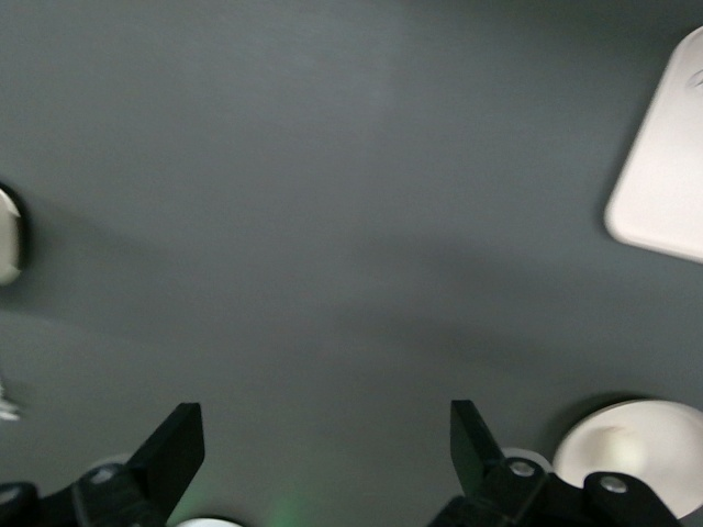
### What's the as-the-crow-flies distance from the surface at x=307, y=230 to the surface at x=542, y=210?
26.8 cm

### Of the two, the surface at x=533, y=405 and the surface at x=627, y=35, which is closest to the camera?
the surface at x=627, y=35

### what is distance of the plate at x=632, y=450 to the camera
55.1 cm

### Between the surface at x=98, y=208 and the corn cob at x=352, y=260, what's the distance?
I can't answer that: there isn't a corn cob in the photo.

